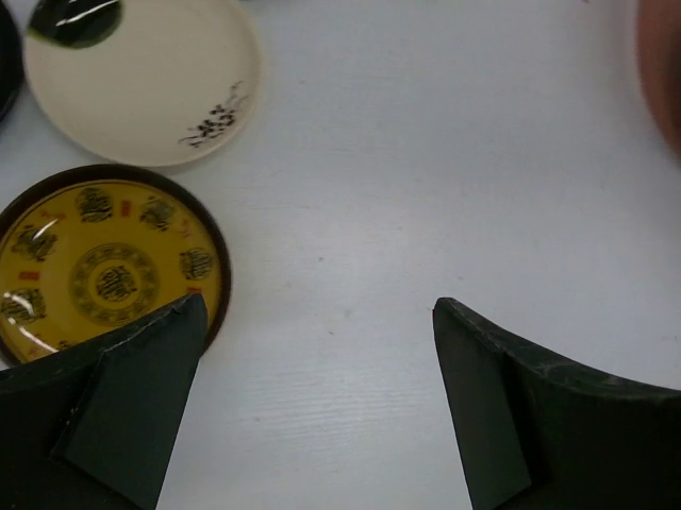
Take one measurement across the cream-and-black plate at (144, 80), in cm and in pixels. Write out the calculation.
Real span ~ 15.0 cm
Edge pixels: (29, 83), (260, 83)
Span in the image = 260 - 29 = 231 px
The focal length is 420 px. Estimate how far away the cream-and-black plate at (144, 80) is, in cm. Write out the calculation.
Distance = focal length * real span / span in the image = 420 * 15.0 / 231 = 27.3 cm
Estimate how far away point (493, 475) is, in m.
0.093
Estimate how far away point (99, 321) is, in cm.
27.4
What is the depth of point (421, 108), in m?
0.345
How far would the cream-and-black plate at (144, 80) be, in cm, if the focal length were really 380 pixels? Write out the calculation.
Distance = focal length * real span / span in the image = 380 * 15.0 / 231 = 24.7 cm
